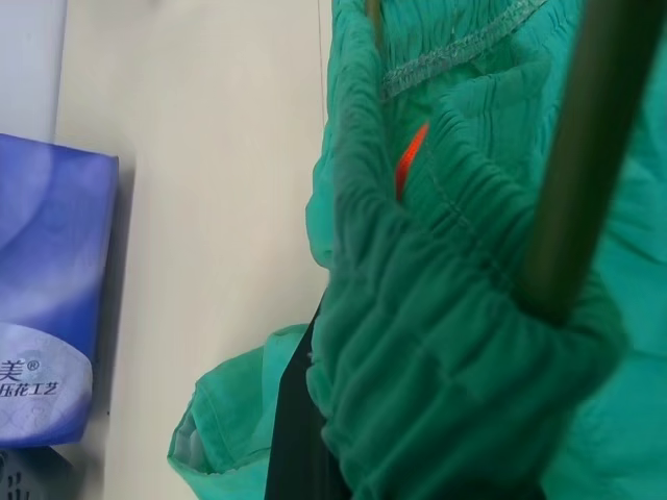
is the spot at pixel (378, 316) further away than 0.04 meters from cam
True or false?
true

Compared to the spot at pixel (200, 423), how much farther from the lens is the spot at pixel (170, 253)? Give it in m.
0.140 meters behind.

How far is the spot at pixel (103, 192) from me, looking through this camera? Give it in m.
It's about 0.346 meters away.

